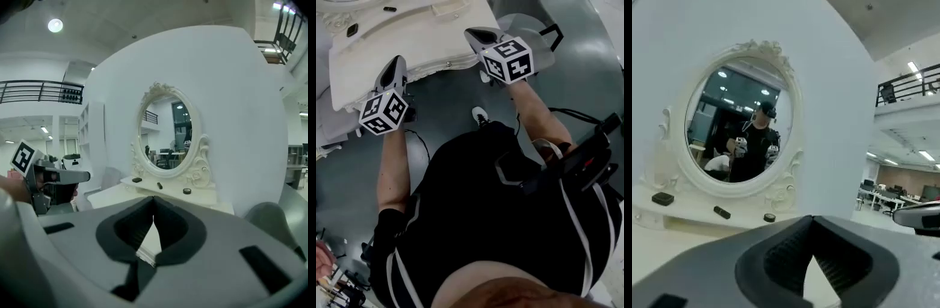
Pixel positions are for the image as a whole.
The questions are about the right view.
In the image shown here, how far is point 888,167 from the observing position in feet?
18.941

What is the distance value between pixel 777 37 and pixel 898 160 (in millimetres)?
7222

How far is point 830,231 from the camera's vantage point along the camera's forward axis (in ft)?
0.260

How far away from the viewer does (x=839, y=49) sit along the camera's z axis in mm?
702

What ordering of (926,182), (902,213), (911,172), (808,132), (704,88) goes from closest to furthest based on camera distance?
(902,213) → (704,88) → (808,132) → (926,182) → (911,172)

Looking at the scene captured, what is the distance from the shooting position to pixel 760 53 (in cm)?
53.0

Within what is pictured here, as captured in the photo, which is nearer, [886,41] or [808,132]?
[808,132]

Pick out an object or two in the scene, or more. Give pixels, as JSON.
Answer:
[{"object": "oval mirror", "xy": [740, 126]}]

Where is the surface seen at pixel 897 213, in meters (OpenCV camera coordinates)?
(0.178, 0.102, 0.165)

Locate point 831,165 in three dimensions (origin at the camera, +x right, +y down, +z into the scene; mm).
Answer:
(260, 68, 738)

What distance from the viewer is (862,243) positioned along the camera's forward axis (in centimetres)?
5.7

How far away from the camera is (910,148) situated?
3.424 metres

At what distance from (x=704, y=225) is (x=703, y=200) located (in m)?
0.102

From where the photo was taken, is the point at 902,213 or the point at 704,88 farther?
the point at 704,88

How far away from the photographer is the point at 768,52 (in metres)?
0.531

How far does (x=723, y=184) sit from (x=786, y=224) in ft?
1.741

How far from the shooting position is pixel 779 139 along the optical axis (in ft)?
2.067

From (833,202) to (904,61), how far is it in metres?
5.846
